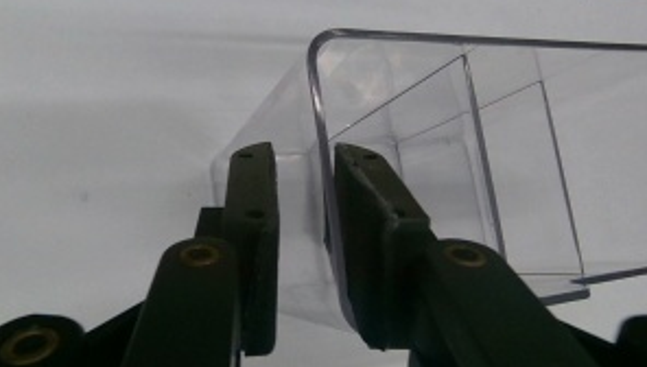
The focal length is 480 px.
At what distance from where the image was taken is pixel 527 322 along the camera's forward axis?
0.063 metres

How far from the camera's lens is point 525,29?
269 millimetres

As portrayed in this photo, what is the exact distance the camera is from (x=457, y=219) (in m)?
0.222

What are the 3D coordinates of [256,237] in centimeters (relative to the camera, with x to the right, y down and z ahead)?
(-1.2, 0.9, 8.1)

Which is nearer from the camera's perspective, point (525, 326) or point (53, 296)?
point (525, 326)

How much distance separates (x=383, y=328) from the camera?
0.287 feet

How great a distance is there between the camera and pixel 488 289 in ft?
0.229

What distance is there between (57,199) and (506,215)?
0.191 m

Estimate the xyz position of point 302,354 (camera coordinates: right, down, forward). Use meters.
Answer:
(-0.009, 0.067, 0.185)

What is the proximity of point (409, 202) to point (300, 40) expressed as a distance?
14.3 cm

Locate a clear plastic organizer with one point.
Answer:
(506,171)

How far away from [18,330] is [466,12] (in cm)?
25.1

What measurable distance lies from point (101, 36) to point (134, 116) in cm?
3.5

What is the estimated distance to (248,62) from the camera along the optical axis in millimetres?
199

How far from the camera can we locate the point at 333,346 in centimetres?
19.1

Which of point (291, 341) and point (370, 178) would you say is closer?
point (370, 178)

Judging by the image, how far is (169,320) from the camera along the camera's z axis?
59 millimetres

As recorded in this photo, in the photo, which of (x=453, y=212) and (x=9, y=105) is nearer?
(x=9, y=105)
